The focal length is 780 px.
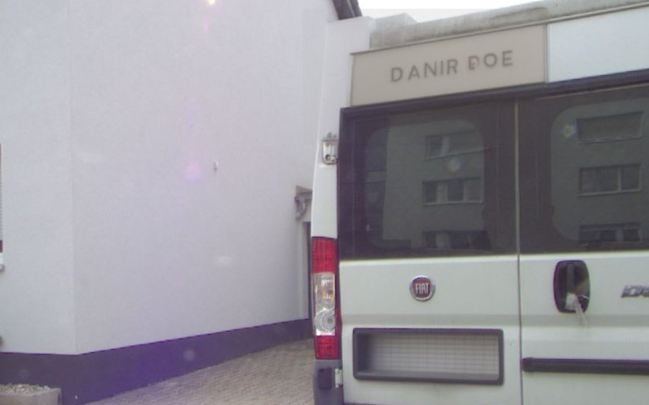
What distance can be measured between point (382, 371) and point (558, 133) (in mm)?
1311

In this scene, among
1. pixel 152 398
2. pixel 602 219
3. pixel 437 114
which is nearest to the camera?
pixel 602 219

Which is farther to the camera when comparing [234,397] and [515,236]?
[234,397]

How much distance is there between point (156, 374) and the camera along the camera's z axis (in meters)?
9.03

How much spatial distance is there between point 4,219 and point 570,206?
6.25 meters

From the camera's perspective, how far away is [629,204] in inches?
144

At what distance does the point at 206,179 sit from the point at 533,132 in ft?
23.7

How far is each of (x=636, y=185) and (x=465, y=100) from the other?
819 millimetres

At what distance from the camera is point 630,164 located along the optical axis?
11.9 feet

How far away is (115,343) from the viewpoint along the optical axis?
324 inches

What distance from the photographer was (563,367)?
11.8 ft

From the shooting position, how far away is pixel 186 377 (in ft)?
31.0

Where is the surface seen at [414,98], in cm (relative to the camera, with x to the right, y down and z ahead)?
(41, -48, 403)

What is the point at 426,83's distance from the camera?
13.2ft

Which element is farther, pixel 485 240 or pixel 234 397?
pixel 234 397

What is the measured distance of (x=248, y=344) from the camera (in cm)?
1157

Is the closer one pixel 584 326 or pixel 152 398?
pixel 584 326

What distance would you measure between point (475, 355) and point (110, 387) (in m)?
5.37

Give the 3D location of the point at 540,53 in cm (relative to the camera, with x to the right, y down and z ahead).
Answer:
(93, -63, 386)

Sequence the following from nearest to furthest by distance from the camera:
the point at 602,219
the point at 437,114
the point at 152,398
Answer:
the point at 602,219 < the point at 437,114 < the point at 152,398

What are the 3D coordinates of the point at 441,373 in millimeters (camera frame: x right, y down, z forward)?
(532, 782, 3799)

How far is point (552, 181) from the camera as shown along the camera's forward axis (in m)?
3.72

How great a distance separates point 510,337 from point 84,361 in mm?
5172
